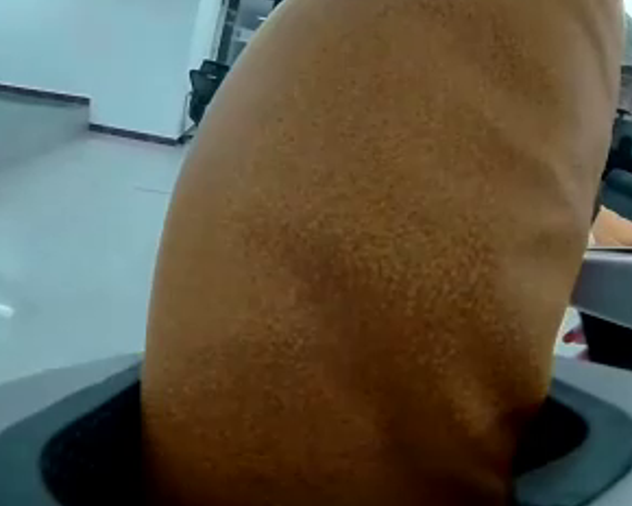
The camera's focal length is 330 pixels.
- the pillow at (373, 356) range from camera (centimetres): 7.9
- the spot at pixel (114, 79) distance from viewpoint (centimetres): 285.7
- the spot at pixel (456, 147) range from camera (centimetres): 7.1
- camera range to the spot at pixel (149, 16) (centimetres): 262.2
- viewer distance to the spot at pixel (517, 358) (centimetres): 7.8
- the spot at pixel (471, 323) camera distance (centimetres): 7.6
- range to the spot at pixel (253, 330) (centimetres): 7.9
